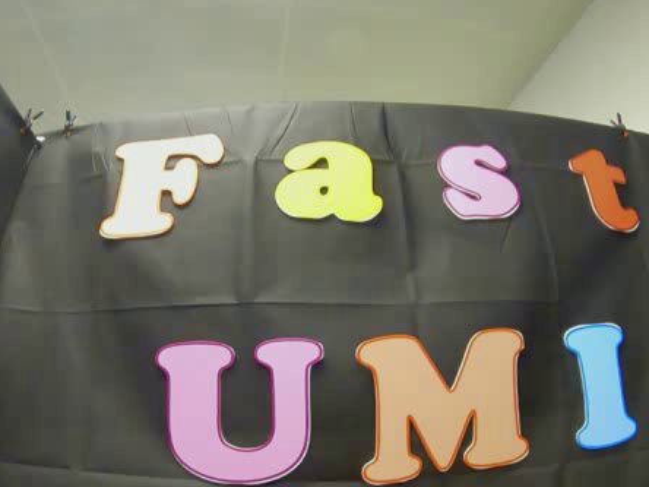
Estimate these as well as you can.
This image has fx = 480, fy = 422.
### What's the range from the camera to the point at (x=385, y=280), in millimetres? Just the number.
884

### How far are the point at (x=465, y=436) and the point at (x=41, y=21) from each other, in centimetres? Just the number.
257.9

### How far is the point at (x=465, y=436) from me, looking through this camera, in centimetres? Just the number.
73.3

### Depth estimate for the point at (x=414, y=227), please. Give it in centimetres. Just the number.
95.5

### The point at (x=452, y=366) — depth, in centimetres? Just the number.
78.6

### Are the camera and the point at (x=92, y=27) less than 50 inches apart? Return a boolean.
False

